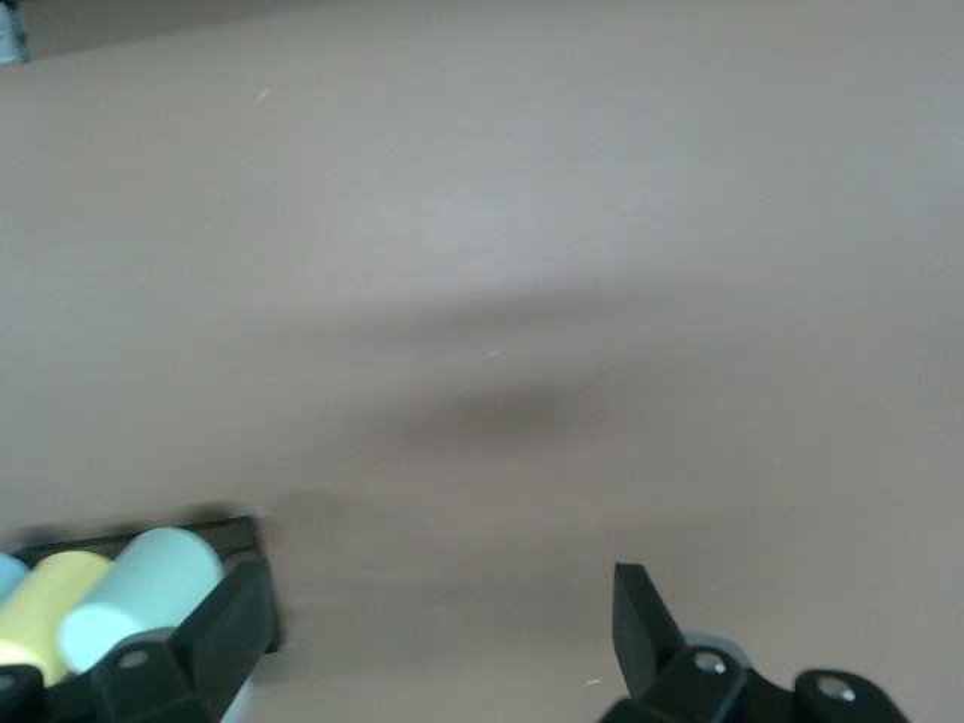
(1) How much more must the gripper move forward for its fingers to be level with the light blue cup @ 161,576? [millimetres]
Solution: Around 230 millimetres
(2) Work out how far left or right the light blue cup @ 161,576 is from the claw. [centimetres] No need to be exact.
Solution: Left: 21 centimetres
